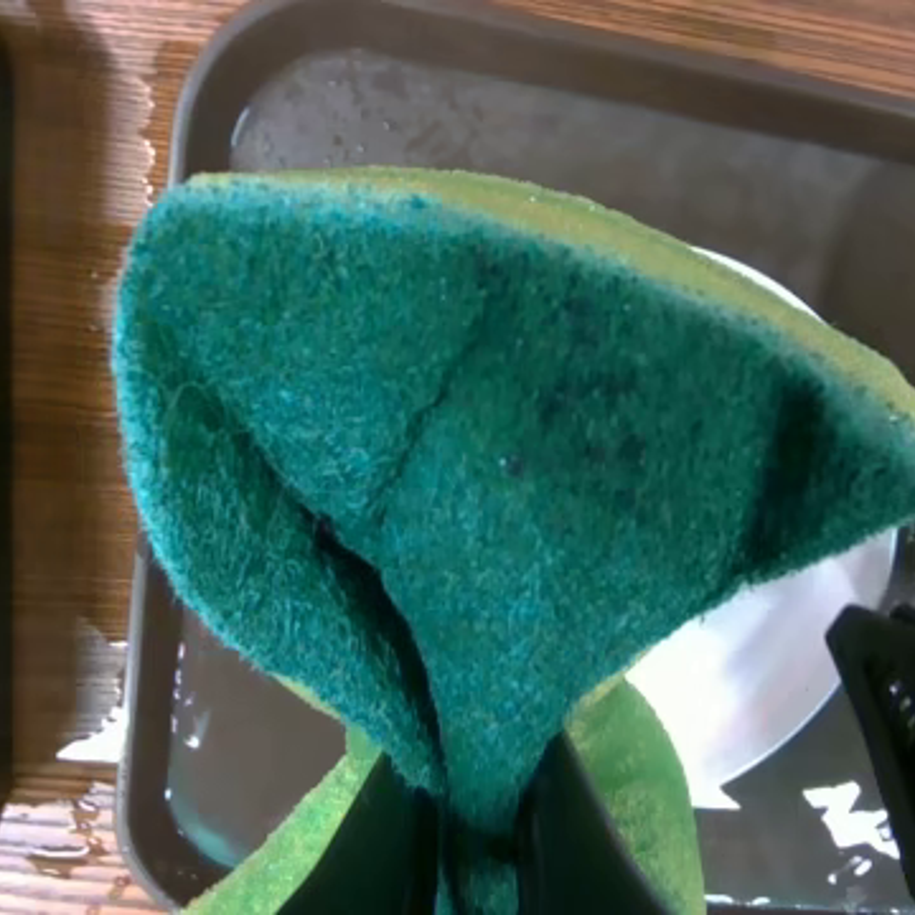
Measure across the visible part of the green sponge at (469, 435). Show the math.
Real span ≈ 5.8 cm
Opposite edges: (161, 198), (701, 614)
Apparent span = √((701 − 161)² + (614 − 198)²) = 682 px
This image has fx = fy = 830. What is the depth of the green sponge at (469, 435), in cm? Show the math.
Depth = focal length × real span / apparent span = 830 × 5.8 / 682 = 7.1 cm
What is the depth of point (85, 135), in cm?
23.3
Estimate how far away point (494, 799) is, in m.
0.08
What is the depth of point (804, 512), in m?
0.07
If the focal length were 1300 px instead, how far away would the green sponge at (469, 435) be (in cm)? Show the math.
Depth = focal length × real span / apparent span = 1300 × 5.8 / 682 = 11.1 cm
